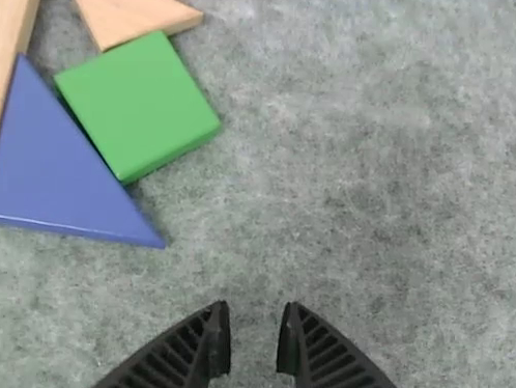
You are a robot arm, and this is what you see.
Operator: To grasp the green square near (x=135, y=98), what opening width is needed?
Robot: About 35 mm
